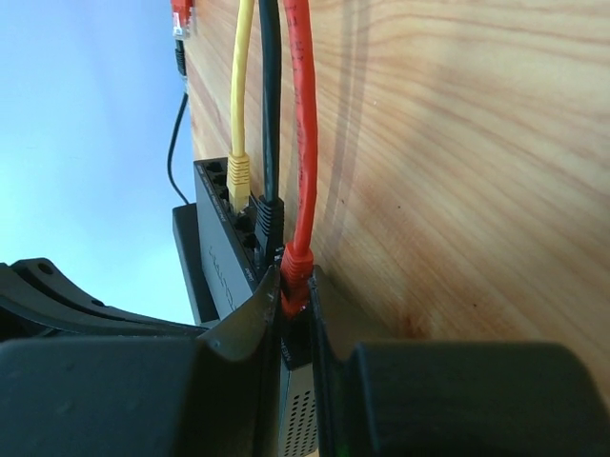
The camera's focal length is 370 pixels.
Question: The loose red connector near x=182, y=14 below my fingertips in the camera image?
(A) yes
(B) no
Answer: (B) no

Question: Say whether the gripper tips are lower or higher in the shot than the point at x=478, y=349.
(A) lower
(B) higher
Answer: (B) higher

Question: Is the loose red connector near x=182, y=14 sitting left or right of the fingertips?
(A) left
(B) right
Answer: (A) left

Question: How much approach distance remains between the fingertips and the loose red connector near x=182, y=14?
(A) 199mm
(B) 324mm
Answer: (A) 199mm

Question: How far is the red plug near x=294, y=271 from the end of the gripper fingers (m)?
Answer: 0.014m.

